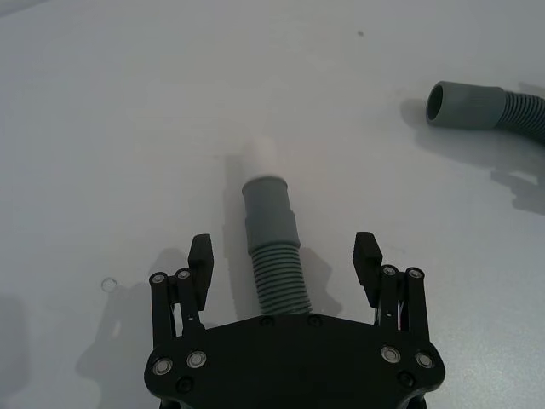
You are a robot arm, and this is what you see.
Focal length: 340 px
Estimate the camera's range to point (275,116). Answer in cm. Its depth is about 21.3 cm.
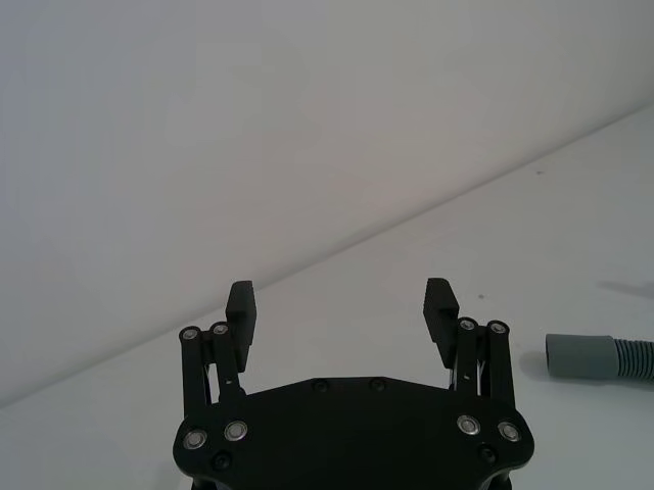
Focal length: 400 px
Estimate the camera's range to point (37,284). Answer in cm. Its depth is about 33.4 cm.
